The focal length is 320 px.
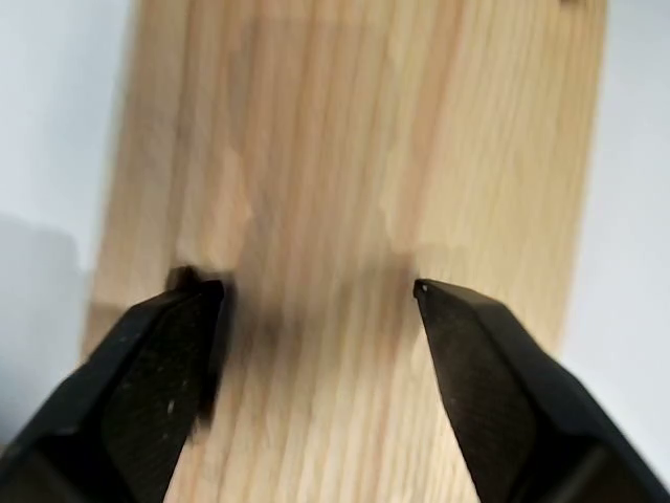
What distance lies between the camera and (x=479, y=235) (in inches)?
4.65

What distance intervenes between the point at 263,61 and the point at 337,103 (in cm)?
2.5

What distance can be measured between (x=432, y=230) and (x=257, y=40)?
81 mm

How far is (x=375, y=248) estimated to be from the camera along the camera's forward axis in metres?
0.107

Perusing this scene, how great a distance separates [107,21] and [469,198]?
0.405 feet

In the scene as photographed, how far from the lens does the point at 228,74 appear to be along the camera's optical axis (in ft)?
0.303

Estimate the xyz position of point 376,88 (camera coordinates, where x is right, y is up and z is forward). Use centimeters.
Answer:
(1.5, 6.0, 10.6)

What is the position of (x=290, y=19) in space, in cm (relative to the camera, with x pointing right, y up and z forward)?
(-1.2, 7.6, 9.6)

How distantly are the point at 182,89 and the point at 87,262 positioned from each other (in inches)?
2.17

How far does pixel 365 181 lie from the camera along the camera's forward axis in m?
0.105

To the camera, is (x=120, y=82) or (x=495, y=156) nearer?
(x=120, y=82)

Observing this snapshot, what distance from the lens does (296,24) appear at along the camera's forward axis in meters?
0.097

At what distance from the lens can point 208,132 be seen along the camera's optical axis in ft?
0.303

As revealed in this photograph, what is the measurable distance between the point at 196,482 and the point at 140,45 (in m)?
0.127

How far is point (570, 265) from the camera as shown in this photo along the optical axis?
12.7 cm

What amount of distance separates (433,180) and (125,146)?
0.316ft

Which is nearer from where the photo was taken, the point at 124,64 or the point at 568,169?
the point at 124,64

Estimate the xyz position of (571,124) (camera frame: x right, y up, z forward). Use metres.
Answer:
(0.096, 0.058, 0.126)

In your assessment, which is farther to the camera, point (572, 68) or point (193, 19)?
point (572, 68)

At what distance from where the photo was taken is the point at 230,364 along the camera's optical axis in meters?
0.097

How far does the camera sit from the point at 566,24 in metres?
0.124
